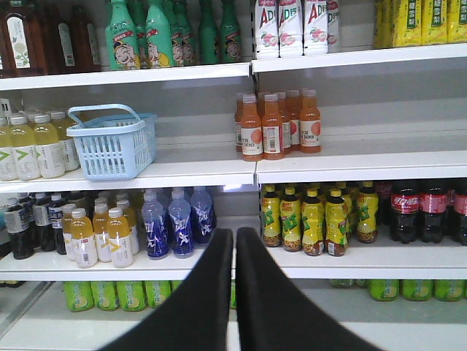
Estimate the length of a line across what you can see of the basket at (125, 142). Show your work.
Real size ≈ 24.8 cm
Endpoints: (74, 142), (155, 142)
Size in the image = 155 - 74 = 81 px
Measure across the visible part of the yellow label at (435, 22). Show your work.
Real size ≈ 5.9 cm
Endpoints: (422, 22), (446, 22)
Size in the image = 446 - 422 = 24 px
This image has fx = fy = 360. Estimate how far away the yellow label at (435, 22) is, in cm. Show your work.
Depth = focal length × real size / size in the image = 360 × 5.9 / 24 = 88.5 cm
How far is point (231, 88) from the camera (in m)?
1.278
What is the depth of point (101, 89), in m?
1.322
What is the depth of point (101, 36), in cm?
125.7
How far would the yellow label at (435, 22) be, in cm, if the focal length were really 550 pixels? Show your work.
Depth = focal length × real size / size in the image = 550 × 5.9 / 24 = 135.2 cm
